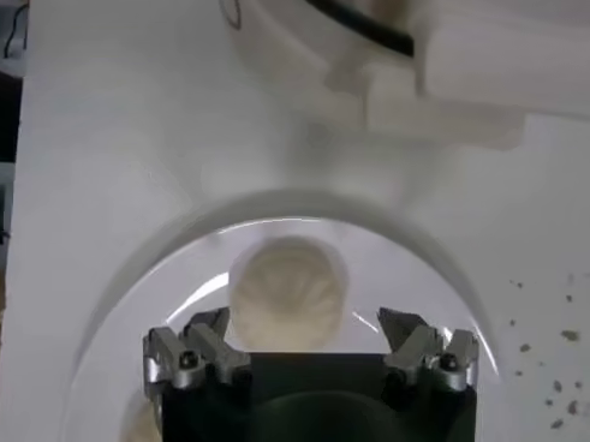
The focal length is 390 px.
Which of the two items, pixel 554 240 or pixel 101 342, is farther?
pixel 554 240

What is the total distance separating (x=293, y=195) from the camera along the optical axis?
1.027ft

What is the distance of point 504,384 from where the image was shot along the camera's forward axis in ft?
1.03

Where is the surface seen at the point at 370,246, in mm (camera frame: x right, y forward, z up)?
(55, 290, -19)

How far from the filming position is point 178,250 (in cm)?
27.6

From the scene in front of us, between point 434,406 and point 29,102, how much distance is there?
0.34 meters

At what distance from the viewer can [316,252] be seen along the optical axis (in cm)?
29.1

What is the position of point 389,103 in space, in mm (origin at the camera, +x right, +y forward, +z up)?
(41, 170, 50)

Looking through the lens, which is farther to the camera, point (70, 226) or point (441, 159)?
point (441, 159)

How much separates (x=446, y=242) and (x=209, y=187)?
0.639 feet

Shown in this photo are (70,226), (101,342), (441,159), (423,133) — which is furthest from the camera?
(441,159)

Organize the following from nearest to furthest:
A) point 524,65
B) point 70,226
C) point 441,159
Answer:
point 524,65 < point 70,226 < point 441,159

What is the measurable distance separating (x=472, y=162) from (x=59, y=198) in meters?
0.33

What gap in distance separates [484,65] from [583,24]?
2.8 centimetres

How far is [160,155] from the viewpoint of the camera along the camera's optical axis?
30.7 cm

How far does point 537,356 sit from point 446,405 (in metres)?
0.23

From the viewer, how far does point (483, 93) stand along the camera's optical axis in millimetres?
126

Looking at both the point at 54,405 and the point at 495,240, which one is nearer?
the point at 54,405

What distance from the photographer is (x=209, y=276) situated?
0.28 metres

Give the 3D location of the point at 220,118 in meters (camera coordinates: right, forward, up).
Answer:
(-0.060, 0.314, 0.082)

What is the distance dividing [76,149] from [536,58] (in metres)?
0.30

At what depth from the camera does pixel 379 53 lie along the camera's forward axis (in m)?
0.17

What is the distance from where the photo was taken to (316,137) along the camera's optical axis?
1.047ft
